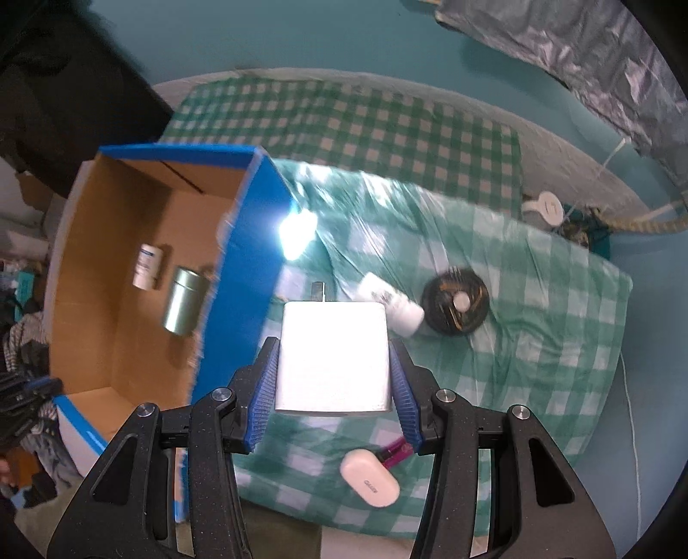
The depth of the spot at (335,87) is 631 millimeters.
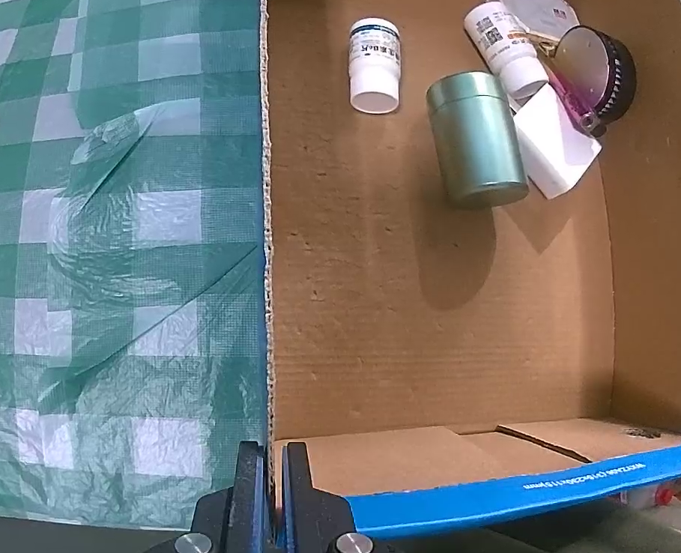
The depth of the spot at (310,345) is 221 millimeters.
